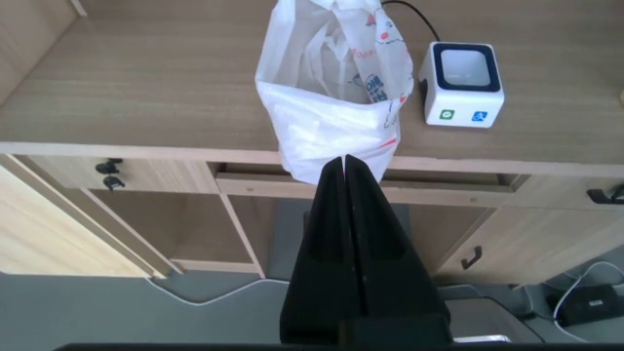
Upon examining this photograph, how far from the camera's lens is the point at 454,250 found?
772 mm

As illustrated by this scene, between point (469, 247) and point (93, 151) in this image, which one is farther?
point (469, 247)

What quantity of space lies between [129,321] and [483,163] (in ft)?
3.634

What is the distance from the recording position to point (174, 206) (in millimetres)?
1007

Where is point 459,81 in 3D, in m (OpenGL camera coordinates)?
(0.210, 0.144, -0.454)

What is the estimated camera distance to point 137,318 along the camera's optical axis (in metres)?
1.030

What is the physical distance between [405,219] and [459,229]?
431 millimetres

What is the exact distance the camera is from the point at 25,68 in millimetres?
552

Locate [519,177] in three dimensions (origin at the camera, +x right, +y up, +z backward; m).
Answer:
(0.340, 0.008, -0.524)

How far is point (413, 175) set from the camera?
1.813 feet

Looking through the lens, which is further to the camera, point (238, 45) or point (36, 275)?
point (36, 275)

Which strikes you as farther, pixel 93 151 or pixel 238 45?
pixel 238 45

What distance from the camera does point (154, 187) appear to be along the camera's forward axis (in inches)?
22.86

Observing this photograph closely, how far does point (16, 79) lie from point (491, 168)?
2.526ft

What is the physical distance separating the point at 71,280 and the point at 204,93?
99.8 centimetres

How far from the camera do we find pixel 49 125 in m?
0.488

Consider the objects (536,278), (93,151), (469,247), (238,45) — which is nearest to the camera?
(93,151)

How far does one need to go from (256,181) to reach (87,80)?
0.336 metres

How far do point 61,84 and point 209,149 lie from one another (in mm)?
313

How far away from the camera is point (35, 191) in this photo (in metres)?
0.589

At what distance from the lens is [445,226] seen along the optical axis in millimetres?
841

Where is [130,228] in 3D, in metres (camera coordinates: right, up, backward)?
(-0.444, -0.112, -0.788)

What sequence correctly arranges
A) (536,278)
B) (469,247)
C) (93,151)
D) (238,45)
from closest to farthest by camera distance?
(93,151)
(238,45)
(469,247)
(536,278)
